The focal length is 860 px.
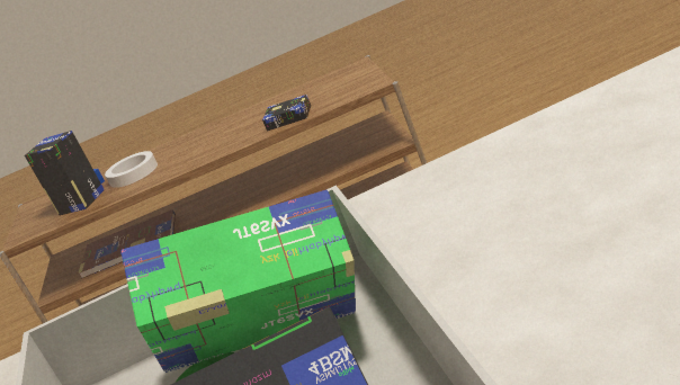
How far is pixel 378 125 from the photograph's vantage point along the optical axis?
1.902m

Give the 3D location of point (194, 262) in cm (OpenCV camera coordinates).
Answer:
(-10.8, 5.2, 64.2)

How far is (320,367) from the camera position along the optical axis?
0.512 metres

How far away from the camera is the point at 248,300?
2.092 feet

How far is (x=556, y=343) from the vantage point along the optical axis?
59.8 cm

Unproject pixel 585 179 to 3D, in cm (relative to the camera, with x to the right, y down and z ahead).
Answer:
(22.4, -1.2, 78.1)

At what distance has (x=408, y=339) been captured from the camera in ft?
2.172

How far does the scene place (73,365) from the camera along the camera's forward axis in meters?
0.769

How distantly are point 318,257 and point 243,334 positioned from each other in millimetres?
99

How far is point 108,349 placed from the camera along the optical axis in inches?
30.41

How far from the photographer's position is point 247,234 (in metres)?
0.653

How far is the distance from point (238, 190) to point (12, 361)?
100.6cm

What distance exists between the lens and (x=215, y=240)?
2.138ft

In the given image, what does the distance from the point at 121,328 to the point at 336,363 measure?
1.051 feet

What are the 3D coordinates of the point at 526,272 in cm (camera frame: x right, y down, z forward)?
(14.9, 6.4, 68.7)
